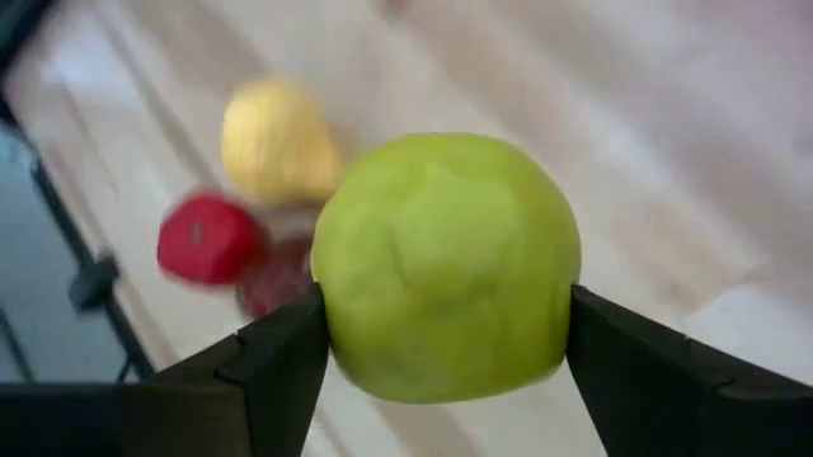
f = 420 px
Operator: Does the fruit at (447, 251) have a width larger than 2 inches? Yes or no?
Robot: yes
